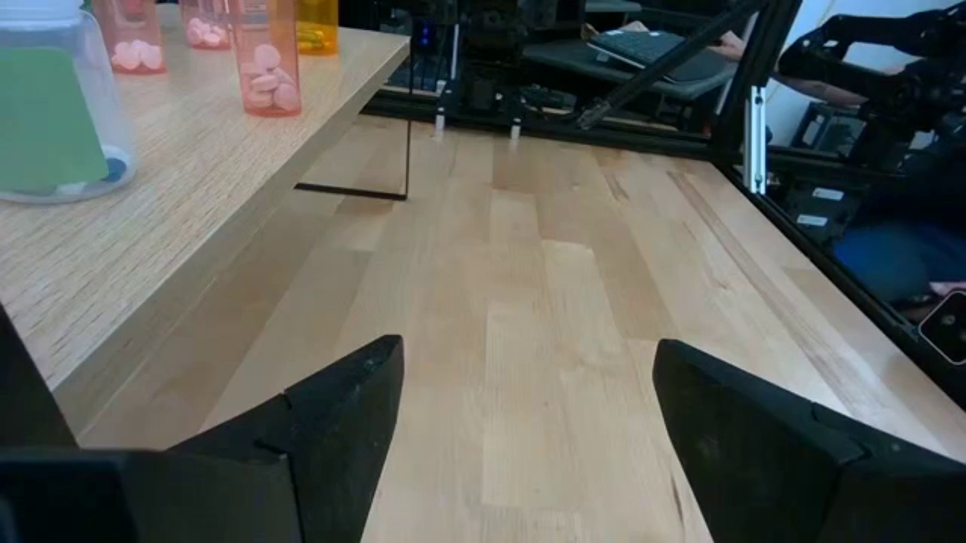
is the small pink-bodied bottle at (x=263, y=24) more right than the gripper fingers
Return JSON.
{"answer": false}
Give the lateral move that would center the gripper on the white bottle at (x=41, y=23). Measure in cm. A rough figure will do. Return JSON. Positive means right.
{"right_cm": -10}
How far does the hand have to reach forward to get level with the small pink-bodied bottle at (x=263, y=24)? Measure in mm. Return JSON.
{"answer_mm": 107}
